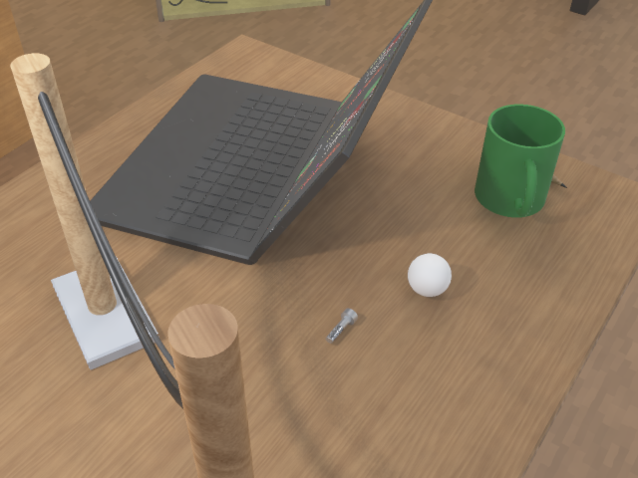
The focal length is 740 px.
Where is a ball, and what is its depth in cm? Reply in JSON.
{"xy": [429, 275], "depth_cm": 71.5}
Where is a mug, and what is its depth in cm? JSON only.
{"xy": [516, 161], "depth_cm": 77.9}
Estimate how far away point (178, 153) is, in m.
0.890
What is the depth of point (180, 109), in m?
0.958
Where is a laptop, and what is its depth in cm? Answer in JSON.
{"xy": [241, 159], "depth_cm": 88.1}
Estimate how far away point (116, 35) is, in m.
2.410
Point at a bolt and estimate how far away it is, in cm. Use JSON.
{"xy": [345, 321], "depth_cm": 70.6}
